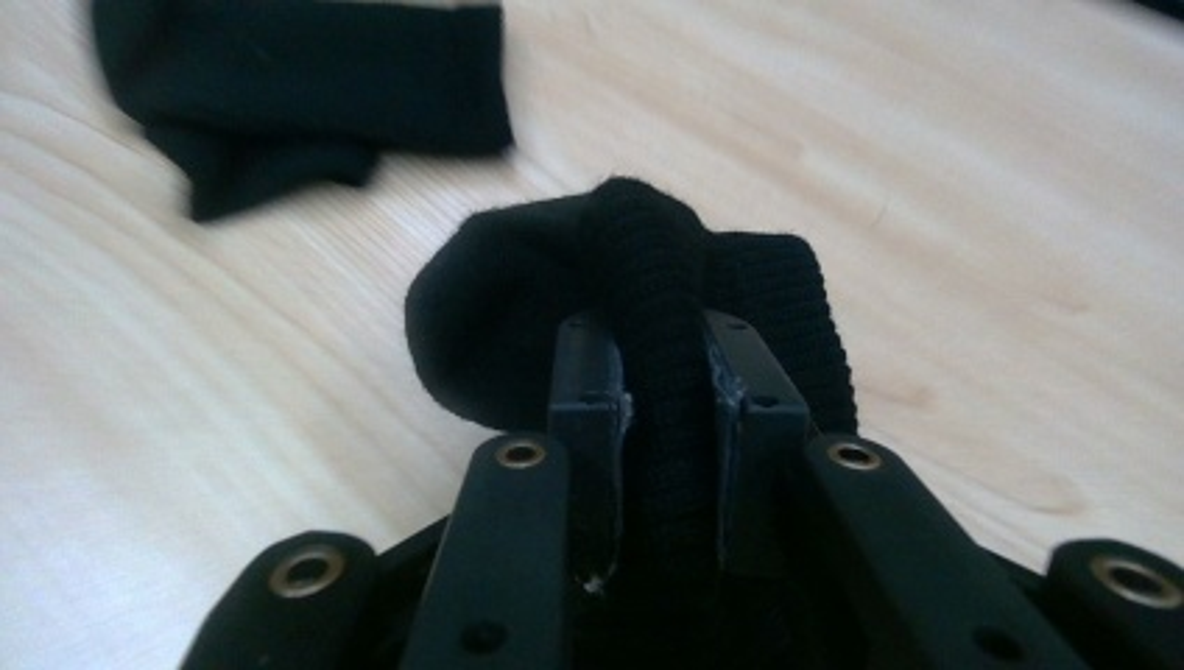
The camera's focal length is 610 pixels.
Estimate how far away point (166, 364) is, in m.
0.152
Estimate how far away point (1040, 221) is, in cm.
20.2
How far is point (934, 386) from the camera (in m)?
0.166
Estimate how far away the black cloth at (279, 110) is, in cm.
18.7
